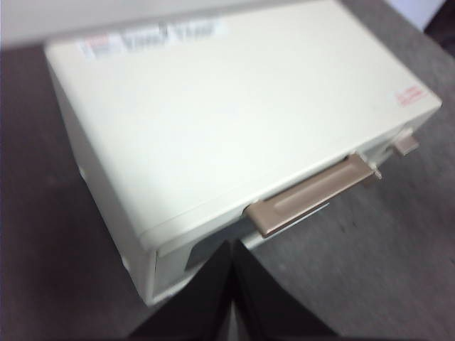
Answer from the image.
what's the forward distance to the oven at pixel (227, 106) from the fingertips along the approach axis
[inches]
7.1 in
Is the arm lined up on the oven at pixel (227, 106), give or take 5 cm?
Yes
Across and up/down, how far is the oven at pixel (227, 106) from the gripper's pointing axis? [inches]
0.2 in left, then 1.0 in up
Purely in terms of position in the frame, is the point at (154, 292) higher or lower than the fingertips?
Lower
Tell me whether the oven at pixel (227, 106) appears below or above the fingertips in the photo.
Above
